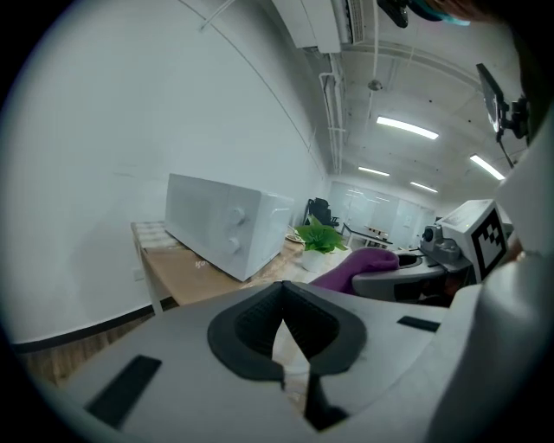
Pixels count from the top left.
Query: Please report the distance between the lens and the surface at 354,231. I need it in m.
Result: 2.103m
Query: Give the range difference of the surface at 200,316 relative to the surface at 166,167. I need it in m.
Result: -0.551m
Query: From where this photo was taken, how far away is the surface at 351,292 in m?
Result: 0.129m
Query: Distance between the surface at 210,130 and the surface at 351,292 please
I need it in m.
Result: 1.112m
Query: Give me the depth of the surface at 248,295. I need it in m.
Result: 0.079m
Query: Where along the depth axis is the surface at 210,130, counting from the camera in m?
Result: 0.760m
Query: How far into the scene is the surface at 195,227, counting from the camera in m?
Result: 0.372m
